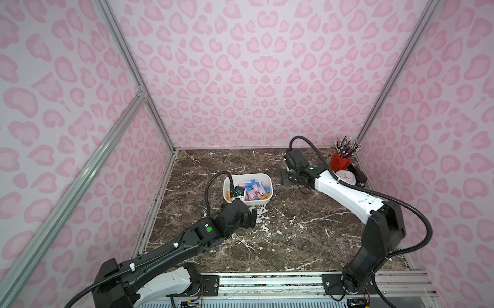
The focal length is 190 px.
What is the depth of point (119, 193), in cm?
82.6
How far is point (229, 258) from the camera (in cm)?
82.4
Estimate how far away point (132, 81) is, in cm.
89.6
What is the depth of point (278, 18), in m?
0.77
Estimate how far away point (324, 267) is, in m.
0.80
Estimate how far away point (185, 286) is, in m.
0.62
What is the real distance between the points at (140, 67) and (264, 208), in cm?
89.1
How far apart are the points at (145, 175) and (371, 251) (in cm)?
102.1
